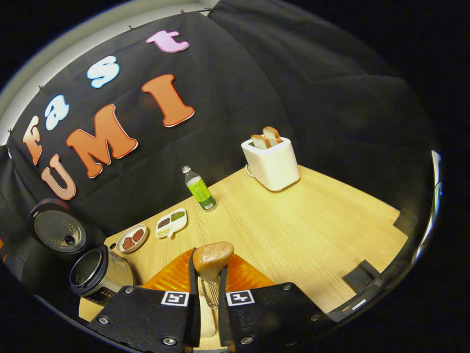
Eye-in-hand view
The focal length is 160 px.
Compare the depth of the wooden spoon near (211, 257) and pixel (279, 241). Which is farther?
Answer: pixel (279, 241)
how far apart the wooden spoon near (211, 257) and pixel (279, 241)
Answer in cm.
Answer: around 28.8 cm
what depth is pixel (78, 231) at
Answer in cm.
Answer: around 26.9 cm
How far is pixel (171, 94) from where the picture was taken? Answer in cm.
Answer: around 60.6 cm
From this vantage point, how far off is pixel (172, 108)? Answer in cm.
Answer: around 63.4 cm
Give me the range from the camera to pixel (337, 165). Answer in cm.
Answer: around 70.0 cm
